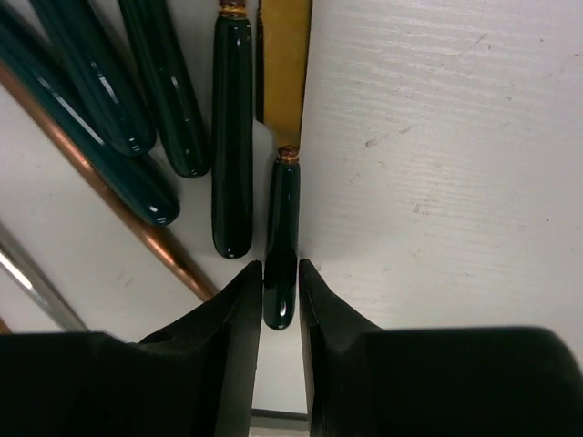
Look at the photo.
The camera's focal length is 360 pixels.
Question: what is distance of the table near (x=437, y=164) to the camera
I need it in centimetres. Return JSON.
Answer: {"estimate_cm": 12.8}

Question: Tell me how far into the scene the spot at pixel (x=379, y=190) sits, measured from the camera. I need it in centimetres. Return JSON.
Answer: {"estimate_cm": 13.4}

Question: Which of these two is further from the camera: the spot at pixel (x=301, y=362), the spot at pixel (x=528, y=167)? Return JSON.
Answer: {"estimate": "spot at pixel (x=301, y=362)"}

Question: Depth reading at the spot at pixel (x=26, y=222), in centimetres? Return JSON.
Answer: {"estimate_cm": 14.5}

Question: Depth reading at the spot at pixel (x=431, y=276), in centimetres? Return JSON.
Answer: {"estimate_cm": 15.7}

